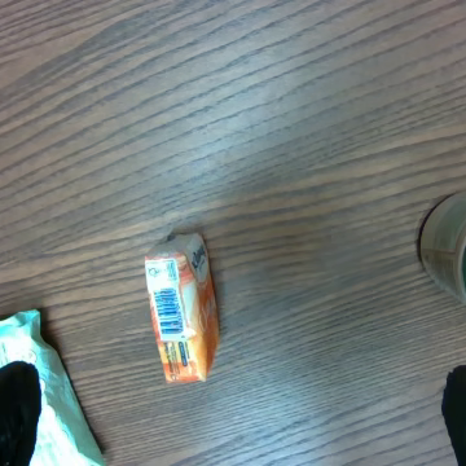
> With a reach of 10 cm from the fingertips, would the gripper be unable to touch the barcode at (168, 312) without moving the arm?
Yep.
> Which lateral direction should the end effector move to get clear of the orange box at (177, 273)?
right
